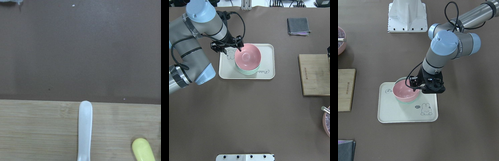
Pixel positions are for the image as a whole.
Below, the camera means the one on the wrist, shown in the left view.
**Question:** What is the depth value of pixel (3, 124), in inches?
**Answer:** 8.0in

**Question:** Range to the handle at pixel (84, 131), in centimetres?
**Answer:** 18.8cm

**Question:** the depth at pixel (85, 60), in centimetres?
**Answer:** 21.9cm

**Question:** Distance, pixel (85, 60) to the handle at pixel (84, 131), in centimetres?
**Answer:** 9.5cm

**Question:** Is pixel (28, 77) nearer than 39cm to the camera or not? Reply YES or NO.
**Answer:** YES

